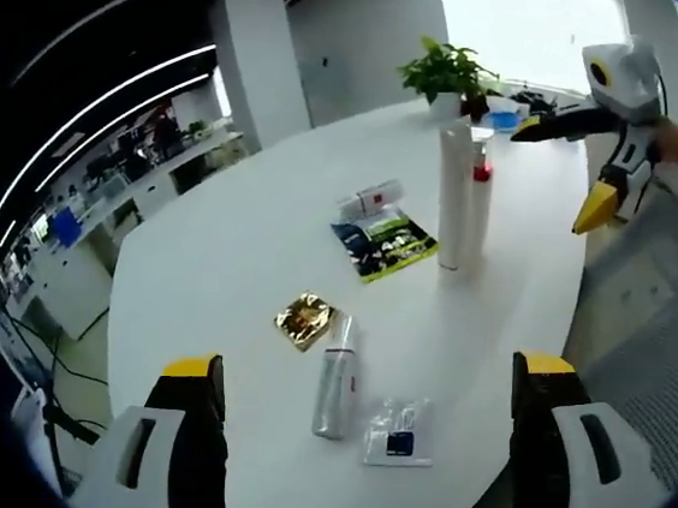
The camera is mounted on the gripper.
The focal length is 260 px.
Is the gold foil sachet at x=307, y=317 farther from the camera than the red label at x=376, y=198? Nope.
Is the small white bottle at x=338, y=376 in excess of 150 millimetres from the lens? Yep.
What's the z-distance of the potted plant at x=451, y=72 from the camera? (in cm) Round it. 73 centimetres.
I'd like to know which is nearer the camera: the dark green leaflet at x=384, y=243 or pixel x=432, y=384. Pixel x=432, y=384.
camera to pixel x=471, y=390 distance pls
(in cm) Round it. 18 centimetres.
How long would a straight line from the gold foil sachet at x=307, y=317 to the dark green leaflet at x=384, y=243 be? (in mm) 151 millimetres.
